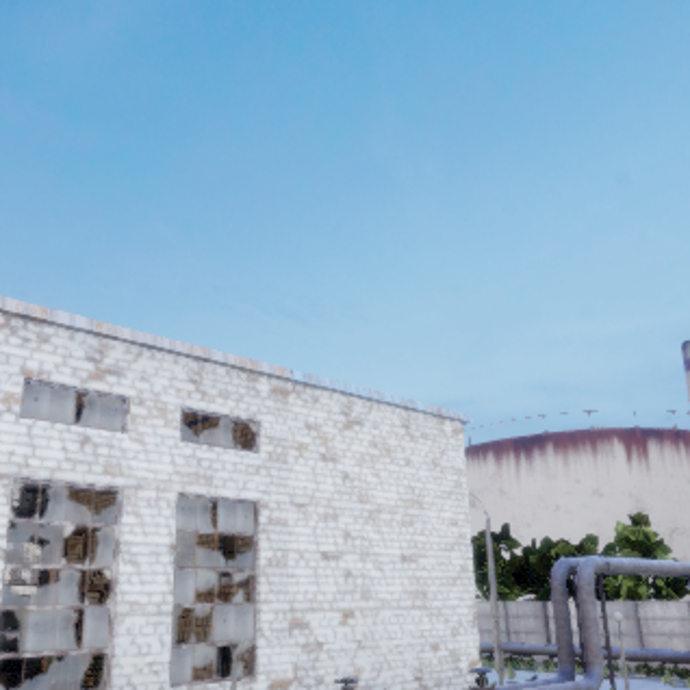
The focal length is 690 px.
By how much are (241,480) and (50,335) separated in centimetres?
694

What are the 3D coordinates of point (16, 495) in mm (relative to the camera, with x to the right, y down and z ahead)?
(-25353, 11791, 51211)

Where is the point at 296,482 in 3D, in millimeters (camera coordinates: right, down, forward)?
(-1646, 4583, 22161)

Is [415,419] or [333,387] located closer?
[333,387]

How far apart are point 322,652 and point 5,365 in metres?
12.6

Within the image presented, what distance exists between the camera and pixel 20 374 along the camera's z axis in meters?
17.1

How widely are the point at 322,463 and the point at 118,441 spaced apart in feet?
24.0

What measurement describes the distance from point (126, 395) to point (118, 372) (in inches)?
27.7

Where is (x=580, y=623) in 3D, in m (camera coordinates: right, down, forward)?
(8.60, 10.40, 25.26)

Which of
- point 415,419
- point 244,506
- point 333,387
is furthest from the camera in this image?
point 415,419

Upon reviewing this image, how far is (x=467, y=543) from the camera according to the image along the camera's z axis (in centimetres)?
2720

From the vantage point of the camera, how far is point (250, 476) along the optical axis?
68.9ft

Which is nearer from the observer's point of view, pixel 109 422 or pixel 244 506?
pixel 244 506

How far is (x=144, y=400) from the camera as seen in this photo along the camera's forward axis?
1926 centimetres

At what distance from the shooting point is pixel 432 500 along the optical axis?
2650cm

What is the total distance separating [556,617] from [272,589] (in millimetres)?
10935

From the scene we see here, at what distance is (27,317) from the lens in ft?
57.5

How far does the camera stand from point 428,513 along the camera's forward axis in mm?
26124

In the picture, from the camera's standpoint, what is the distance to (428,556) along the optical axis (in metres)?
25.5

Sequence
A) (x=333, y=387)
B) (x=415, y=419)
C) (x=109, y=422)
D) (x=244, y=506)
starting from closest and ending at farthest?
1. (x=244, y=506)
2. (x=333, y=387)
3. (x=415, y=419)
4. (x=109, y=422)

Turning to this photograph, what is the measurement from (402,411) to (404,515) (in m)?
3.99

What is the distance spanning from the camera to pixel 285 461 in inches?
871

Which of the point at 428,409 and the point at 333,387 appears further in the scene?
the point at 428,409
